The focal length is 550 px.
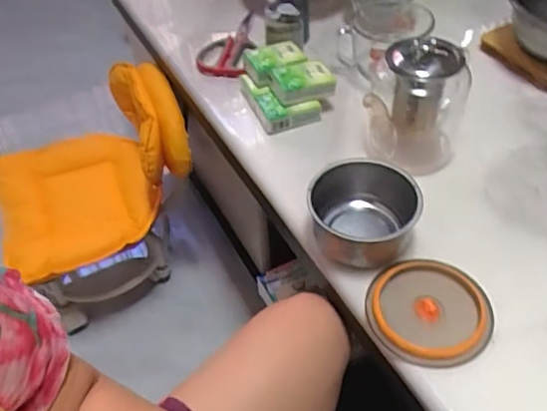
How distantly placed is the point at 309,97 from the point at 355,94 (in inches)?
5.09

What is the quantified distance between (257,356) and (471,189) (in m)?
0.306

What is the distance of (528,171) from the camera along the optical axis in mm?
651

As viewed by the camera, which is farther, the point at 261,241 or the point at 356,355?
the point at 261,241

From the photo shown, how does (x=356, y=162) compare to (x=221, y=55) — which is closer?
(x=356, y=162)

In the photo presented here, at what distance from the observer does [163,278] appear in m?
1.096

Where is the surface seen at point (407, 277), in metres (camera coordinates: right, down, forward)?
(0.132, 0.072, 0.554)

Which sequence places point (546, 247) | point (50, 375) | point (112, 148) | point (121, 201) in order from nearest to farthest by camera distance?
point (50, 375) → point (546, 247) → point (121, 201) → point (112, 148)

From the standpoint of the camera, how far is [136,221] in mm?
940

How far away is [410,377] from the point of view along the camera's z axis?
498mm

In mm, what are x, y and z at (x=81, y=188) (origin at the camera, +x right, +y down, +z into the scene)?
(-357, -32, 1017)

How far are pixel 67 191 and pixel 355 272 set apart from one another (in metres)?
0.656

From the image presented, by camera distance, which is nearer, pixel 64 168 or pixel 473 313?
pixel 473 313

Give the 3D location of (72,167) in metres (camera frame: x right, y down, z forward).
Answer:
(-0.390, -0.074, 1.059)

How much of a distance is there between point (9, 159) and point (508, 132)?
85.3cm

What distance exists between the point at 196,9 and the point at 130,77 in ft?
0.645

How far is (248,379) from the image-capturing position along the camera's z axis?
54.2 centimetres

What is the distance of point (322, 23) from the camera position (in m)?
0.895

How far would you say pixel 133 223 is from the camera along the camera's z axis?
940mm

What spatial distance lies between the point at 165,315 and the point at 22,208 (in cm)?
33.0

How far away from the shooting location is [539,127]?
27.78 inches

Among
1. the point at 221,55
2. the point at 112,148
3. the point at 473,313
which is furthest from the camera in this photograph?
the point at 112,148

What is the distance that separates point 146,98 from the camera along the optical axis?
0.876 metres
